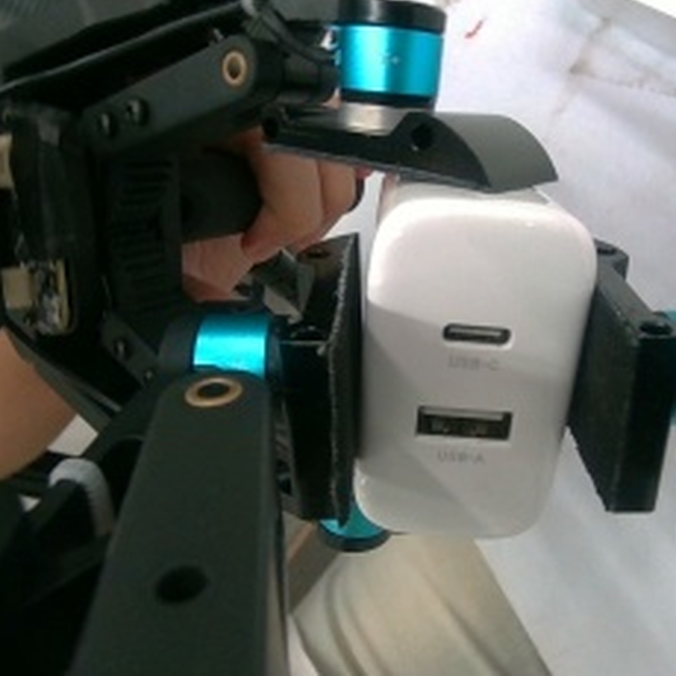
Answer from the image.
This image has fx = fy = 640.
Question: Let me know the length of the white charger block.
A: 4.8 cm
B: 3.0 cm
Answer: A

Question: How much jaw opening does the white charger block require?
Answer: 2.7 cm

Question: How far away from the viewer does the white charger block sit?
A: 31.0 cm
B: 61.6 cm
C: 7.9 cm
D: 15.6 cm
Answer: C

